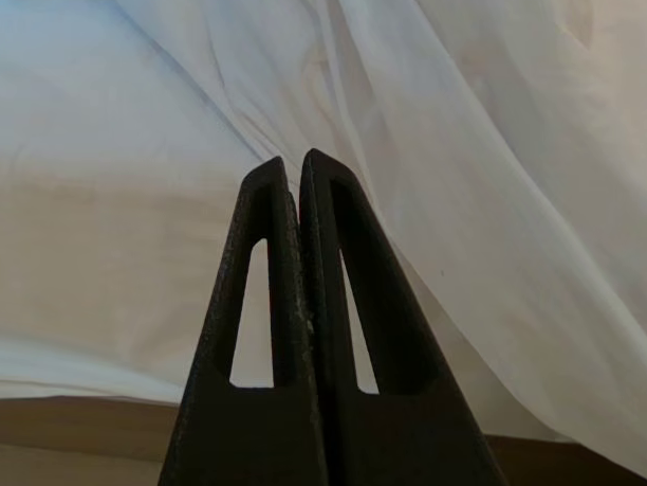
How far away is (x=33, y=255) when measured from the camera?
479mm

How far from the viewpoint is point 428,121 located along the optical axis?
30.8 centimetres

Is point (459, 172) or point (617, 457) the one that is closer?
point (459, 172)

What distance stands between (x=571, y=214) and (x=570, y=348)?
0.072 meters

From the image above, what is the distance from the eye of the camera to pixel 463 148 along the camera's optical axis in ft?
0.985

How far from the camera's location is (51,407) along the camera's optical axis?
735 millimetres

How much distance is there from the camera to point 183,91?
43.6cm

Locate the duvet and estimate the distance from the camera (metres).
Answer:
[561,85], 0.264 metres

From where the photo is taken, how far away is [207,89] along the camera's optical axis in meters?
0.424

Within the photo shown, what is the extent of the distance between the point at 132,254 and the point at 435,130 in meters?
0.251

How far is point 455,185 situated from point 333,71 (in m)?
0.098

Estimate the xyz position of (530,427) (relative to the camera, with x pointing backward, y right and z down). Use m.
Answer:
(-0.519, 0.146, 0.131)

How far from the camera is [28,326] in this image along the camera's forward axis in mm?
535

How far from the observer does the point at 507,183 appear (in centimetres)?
29.1

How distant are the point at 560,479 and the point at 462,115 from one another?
573 mm

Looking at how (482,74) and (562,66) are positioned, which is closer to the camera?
(562,66)

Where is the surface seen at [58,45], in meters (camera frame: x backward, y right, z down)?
(-0.459, -0.187, -0.140)

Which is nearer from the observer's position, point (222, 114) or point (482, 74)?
point (482, 74)
